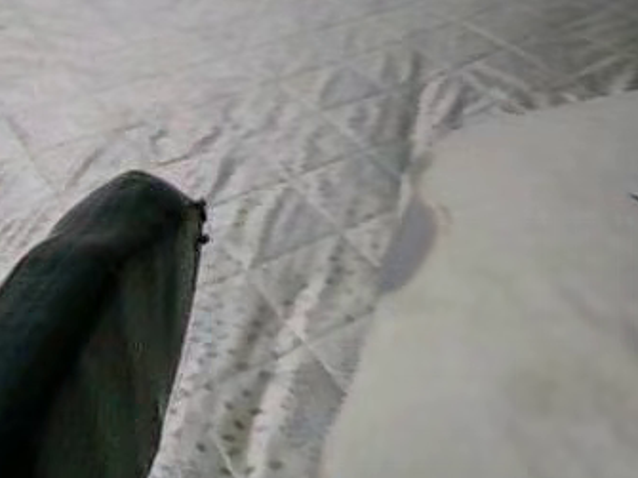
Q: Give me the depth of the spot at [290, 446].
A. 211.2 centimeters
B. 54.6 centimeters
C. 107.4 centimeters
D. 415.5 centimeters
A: B. 54.6 centimeters
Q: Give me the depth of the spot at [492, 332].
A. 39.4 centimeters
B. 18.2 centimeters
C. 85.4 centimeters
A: A. 39.4 centimeters
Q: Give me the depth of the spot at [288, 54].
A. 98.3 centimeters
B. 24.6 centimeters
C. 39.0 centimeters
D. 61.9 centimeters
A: A. 98.3 centimeters
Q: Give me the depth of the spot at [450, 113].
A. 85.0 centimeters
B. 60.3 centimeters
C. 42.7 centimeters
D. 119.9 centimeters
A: A. 85.0 centimeters
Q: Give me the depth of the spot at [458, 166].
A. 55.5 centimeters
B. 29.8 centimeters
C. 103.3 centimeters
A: A. 55.5 centimeters
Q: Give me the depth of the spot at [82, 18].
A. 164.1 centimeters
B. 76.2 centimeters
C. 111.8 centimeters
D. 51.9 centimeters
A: C. 111.8 centimeters
